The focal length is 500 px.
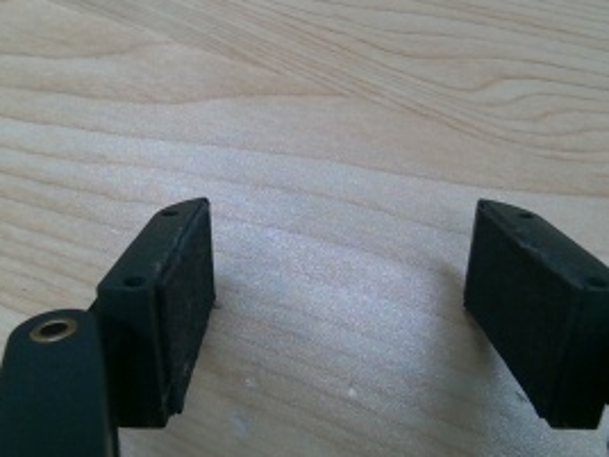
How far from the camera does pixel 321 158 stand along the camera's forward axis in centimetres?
12.6

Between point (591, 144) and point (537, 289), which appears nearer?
point (537, 289)

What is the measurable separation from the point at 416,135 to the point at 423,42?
3.6 cm

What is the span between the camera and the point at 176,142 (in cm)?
12.8

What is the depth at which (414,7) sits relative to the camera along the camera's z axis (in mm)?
154

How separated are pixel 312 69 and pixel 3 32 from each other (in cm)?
9.4

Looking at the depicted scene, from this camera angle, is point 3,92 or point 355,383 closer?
point 355,383

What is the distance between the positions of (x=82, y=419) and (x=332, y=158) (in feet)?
0.29

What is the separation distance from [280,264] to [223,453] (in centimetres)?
4.0

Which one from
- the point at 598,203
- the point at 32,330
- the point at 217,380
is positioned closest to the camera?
the point at 32,330

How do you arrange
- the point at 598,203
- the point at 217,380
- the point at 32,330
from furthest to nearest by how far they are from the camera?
1. the point at 598,203
2. the point at 217,380
3. the point at 32,330

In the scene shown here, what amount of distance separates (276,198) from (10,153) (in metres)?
0.07

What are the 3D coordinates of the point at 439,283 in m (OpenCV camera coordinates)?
(0.030, 0.012, 0.110)

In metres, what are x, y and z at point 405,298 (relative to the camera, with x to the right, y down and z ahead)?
(0.022, 0.015, 0.108)

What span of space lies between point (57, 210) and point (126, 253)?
5.5 cm

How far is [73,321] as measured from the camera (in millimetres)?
64

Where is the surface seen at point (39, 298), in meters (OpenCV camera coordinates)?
(-0.058, 0.015, 0.107)

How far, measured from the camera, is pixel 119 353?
0.07m

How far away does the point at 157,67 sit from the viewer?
140 mm

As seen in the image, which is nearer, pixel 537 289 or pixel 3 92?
pixel 537 289

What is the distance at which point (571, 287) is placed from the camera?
0.07m

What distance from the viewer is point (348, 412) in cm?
9.7

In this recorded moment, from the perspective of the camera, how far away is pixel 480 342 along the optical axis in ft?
0.34
